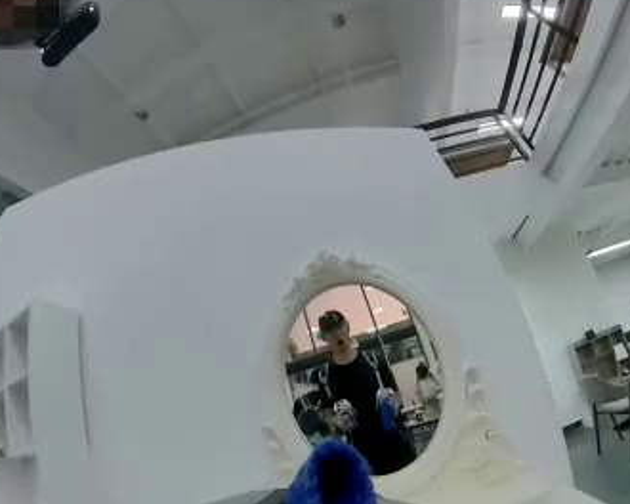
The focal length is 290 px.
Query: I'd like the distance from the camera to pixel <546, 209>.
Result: Approximately 278.3 centimetres.
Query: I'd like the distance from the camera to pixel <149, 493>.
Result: Approximately 67.9 centimetres.
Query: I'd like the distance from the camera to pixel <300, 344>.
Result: Approximately 83.8 centimetres.
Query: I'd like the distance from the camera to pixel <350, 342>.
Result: Approximately 81.2 centimetres.
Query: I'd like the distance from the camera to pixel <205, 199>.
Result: Approximately 120.2 centimetres.
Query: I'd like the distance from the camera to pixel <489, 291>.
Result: Approximately 76.1 centimetres.
